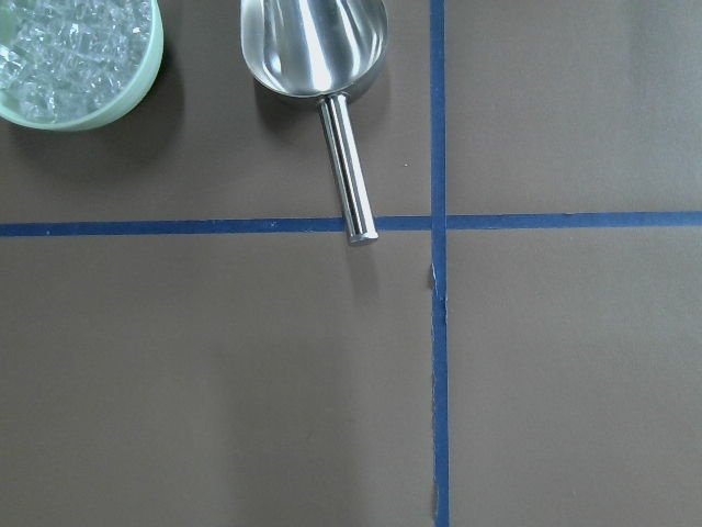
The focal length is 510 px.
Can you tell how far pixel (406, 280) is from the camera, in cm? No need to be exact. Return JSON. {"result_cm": 36}
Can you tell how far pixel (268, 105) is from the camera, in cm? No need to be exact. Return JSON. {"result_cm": 37}
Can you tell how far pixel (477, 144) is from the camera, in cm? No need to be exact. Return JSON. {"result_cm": 35}
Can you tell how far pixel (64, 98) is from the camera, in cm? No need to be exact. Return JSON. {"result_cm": 34}
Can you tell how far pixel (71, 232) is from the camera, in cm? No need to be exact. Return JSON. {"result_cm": 37}
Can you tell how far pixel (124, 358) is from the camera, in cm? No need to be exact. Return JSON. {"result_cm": 37}
